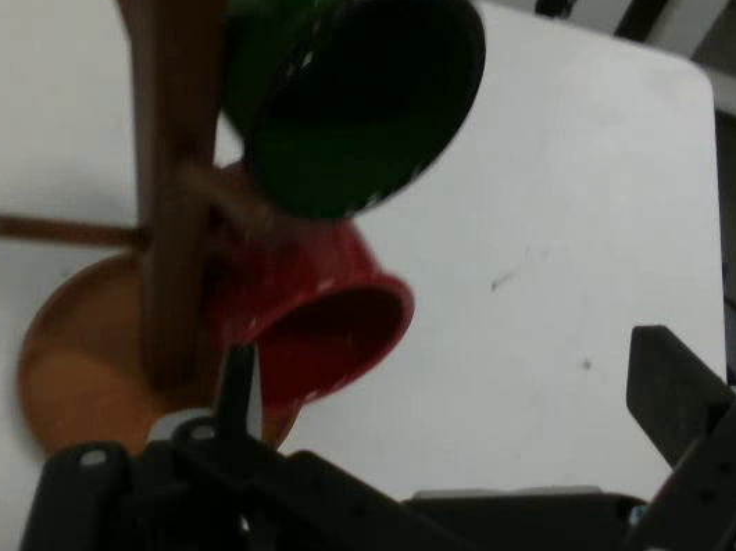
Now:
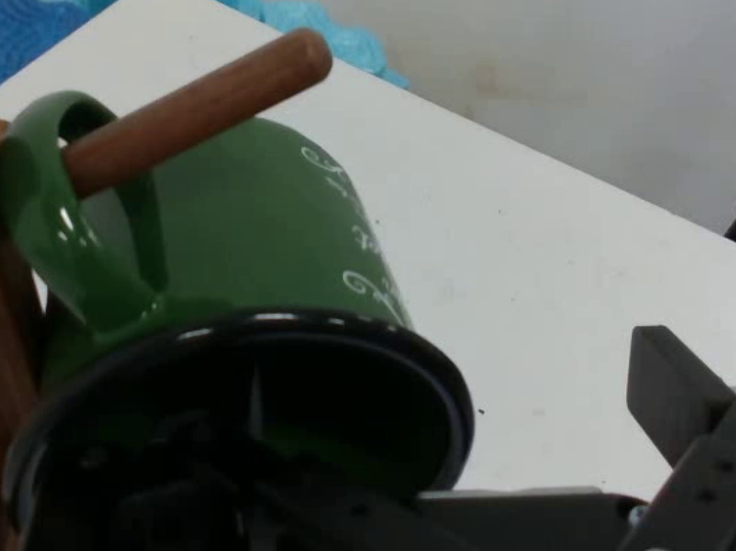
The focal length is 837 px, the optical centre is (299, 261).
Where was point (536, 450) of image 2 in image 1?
[441, 194]
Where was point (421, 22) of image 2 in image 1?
out of view
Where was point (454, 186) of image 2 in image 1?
hidden
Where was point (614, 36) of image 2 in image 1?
out of view
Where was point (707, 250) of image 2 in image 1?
[524, 32]
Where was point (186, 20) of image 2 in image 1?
out of view
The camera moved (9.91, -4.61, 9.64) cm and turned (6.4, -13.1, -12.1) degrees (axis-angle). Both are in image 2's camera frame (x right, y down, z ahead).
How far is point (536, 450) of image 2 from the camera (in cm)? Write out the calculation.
In image 1: (441, 194)
Lens distortion: small
With the camera's turn undone = (441, 194) rotated by (-6.4, 13.1, 12.1) degrees = (650, 341)
Shift in x = 650 − 536 = 114 px
Pixels from centre = 650 − 299 = 351 px
Depth = (focal length × move right − pixels from centre × move ahead) / shift = (837 × 9.91 − 351 × 9.64) / 114 = (8294.67 − 3383.64) / 114 = 4911.03 / 114 = 43.1 cm
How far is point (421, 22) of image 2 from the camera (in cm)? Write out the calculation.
In image 1: out of view, so can't triangulate
Depth by eye ≈ 100.0 cm
